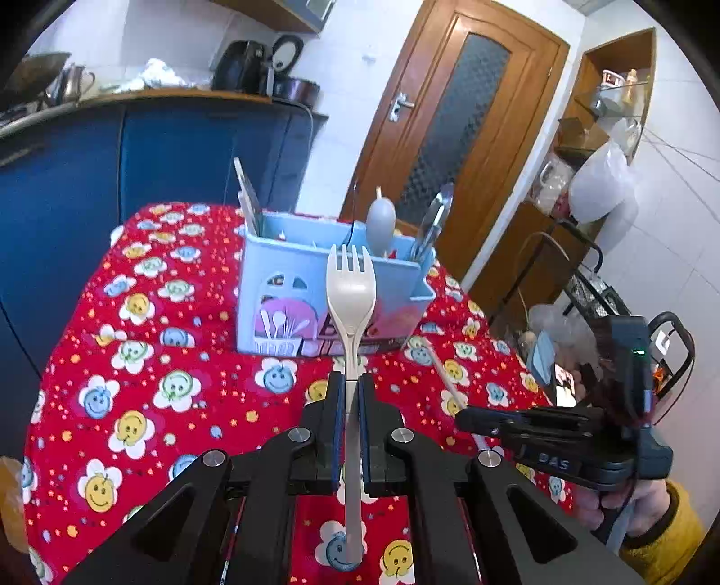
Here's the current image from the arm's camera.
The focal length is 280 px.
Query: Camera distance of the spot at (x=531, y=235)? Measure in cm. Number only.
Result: 107.0
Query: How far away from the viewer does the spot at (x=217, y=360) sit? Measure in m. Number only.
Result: 0.215
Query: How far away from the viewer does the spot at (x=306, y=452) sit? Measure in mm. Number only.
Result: 74
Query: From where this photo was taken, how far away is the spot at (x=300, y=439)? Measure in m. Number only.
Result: 0.077
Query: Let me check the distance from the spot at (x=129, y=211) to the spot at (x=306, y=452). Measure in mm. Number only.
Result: 750
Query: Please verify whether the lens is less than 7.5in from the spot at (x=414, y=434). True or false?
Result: True.
